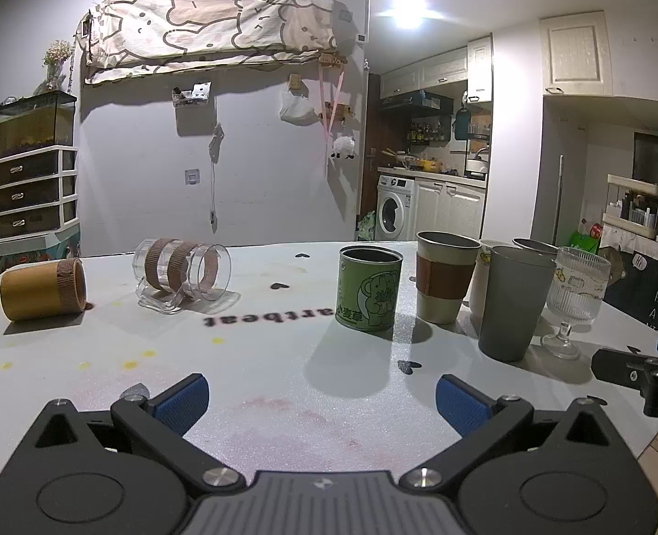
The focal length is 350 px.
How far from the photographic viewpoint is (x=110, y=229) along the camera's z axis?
110.1cm

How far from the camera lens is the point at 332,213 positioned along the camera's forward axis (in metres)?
1.377

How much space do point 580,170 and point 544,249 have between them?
6.107 feet

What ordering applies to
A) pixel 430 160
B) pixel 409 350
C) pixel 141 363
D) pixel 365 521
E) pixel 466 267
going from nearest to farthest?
pixel 365 521 < pixel 141 363 < pixel 409 350 < pixel 466 267 < pixel 430 160

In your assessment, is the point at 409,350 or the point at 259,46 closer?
the point at 409,350

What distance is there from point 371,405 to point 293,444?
3.00 inches

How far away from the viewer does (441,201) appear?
249.2 centimetres

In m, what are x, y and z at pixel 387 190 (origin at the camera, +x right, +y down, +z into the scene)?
(0.553, -0.736, 3.195)

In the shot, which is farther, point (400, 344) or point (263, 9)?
point (263, 9)

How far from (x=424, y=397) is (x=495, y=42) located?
7.640 ft

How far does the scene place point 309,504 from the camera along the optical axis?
5.0cm

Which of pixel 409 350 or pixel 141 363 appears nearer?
pixel 141 363

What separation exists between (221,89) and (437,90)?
7.201 ft

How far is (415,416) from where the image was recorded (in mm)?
247

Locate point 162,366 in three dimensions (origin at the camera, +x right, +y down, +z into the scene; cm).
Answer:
(-15.5, 9.0, 28.5)

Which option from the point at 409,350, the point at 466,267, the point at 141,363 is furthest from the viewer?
the point at 466,267

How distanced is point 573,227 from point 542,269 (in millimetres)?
2010

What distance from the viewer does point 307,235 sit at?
1369mm

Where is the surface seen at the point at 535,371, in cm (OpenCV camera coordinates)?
(22.0, 10.5, 30.5)

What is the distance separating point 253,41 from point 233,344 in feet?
3.797

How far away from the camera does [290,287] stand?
501mm

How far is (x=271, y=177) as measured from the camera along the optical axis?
1259 millimetres

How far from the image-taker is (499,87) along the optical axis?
5.757 ft
